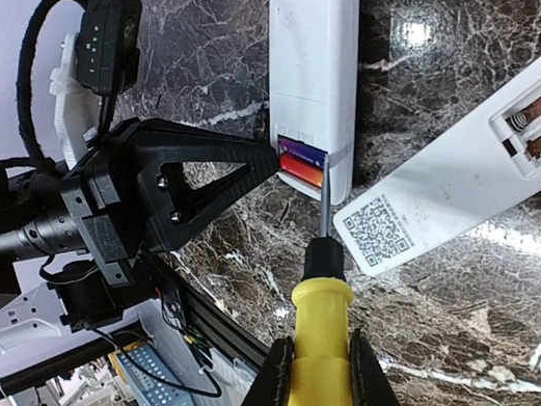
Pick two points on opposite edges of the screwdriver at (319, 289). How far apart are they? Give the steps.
Physical size: about 1.7 cm
Edge pixels: (294, 289), (350, 289)
Apparent size = 350 - 294 = 56 px
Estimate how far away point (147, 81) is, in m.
0.327
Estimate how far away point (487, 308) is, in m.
0.143
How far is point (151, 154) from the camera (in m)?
0.161
